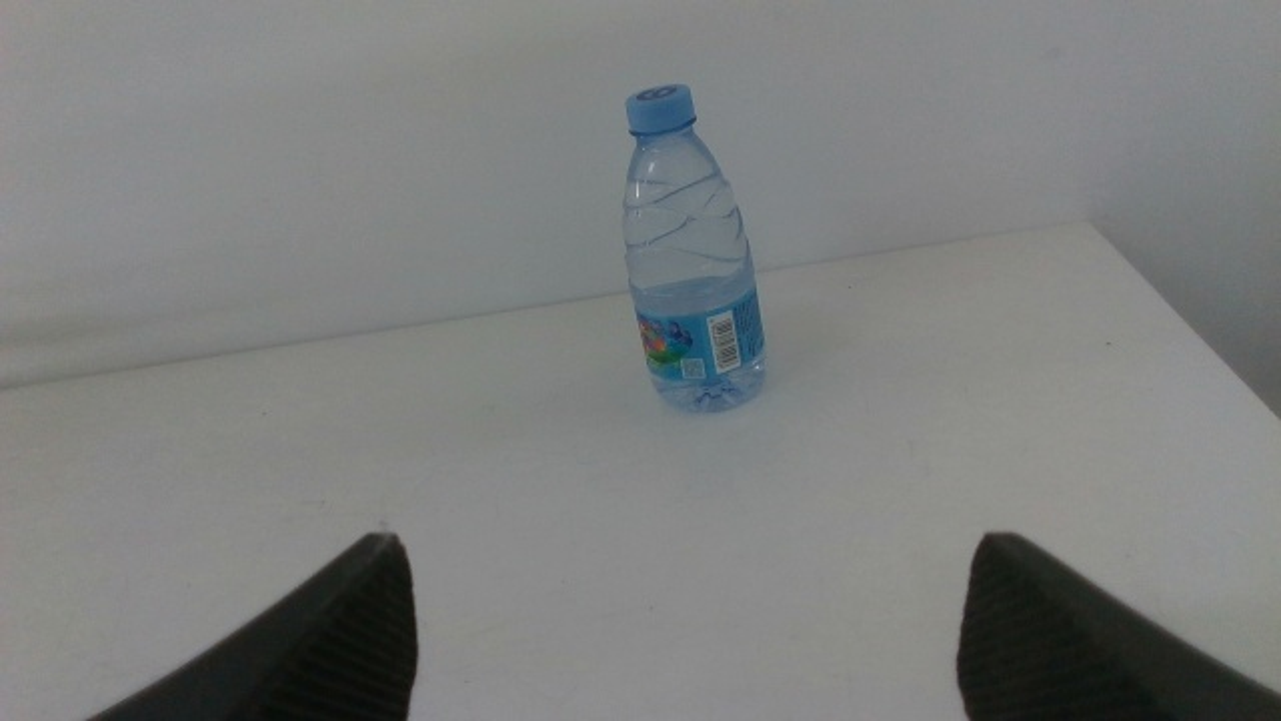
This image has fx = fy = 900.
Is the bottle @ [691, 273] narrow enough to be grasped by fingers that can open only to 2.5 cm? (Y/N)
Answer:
N
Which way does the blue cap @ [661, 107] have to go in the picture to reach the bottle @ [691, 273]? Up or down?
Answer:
down
